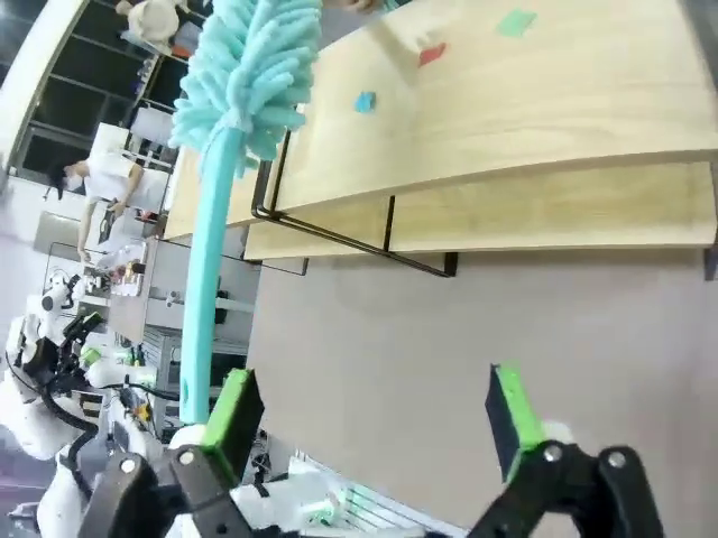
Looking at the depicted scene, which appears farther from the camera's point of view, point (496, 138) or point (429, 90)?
point (429, 90)

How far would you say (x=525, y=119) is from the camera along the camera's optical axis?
0.23 metres

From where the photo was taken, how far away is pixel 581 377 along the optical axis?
468mm

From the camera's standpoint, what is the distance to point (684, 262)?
0.39 meters

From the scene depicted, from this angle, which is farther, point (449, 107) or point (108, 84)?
point (108, 84)

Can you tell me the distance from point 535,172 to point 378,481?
2.064 feet

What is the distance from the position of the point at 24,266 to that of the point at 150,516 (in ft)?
20.15

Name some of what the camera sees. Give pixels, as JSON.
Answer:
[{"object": "duster", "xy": [254, 67]}]

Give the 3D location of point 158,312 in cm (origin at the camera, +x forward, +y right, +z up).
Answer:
(369.6, -200.7, -33.8)

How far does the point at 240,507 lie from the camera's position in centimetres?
76.4

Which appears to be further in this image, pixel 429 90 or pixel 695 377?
pixel 695 377

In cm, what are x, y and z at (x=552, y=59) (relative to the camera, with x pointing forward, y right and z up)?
(21.4, 12.2, 13.9)

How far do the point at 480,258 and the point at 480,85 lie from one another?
15.42 inches

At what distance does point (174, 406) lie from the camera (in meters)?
2.13

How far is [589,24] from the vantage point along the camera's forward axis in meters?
0.19

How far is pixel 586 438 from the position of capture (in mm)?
445

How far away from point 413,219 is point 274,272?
23.72 inches

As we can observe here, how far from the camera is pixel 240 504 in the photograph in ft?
2.52
